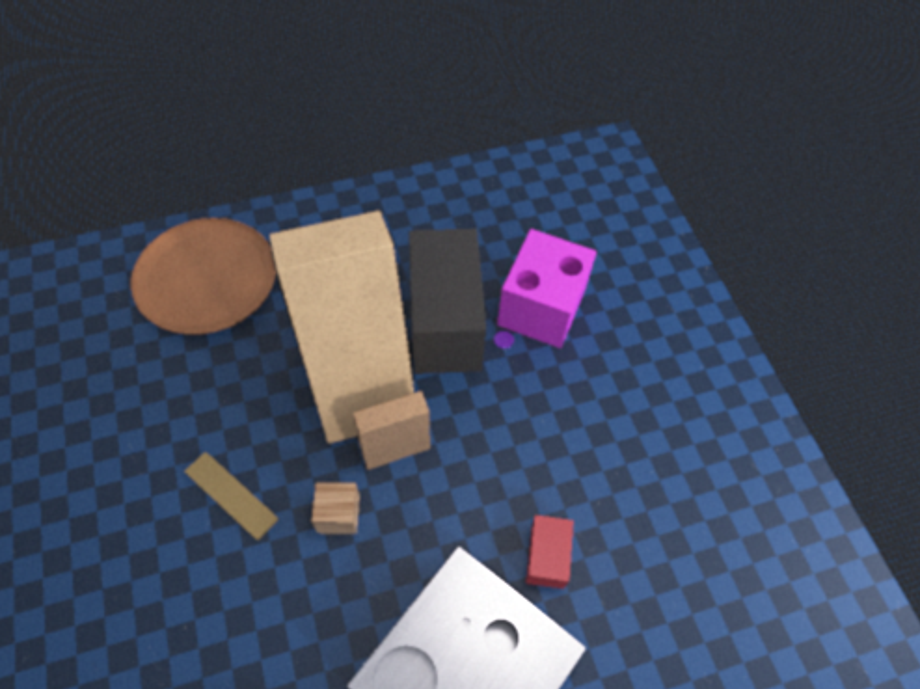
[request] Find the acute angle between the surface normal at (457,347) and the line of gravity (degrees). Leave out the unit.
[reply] 90
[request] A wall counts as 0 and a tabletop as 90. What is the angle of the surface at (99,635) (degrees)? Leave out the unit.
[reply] 90
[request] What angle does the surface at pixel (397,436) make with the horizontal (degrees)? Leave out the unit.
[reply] 90
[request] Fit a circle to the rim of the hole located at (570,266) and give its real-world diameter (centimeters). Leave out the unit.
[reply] 2.2
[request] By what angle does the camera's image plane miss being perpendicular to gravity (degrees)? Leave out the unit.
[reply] 31
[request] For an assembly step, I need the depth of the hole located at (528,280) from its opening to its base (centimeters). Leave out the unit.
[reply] 2.0
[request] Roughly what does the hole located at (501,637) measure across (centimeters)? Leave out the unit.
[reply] 2.7
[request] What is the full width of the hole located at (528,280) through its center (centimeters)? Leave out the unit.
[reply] 2.2
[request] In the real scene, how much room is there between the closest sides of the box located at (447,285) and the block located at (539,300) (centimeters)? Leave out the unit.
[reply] 1.9
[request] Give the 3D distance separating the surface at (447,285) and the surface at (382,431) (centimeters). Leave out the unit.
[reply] 14.5
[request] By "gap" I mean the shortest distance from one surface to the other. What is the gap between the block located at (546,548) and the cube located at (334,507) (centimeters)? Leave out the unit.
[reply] 14.3
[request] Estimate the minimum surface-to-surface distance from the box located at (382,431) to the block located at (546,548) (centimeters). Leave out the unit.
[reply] 10.9
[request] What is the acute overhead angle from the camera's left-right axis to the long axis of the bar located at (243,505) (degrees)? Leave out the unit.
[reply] 40
